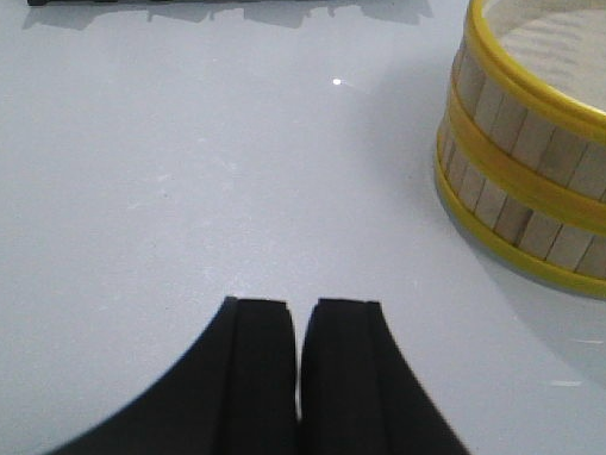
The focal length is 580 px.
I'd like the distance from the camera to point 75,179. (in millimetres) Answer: 432 millimetres
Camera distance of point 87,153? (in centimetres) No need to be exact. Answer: 45 centimetres
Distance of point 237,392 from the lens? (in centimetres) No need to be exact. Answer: 9 centimetres
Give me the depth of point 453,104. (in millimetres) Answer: 387 millimetres
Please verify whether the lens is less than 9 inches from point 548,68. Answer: no
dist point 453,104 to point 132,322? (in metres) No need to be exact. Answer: 0.25 metres
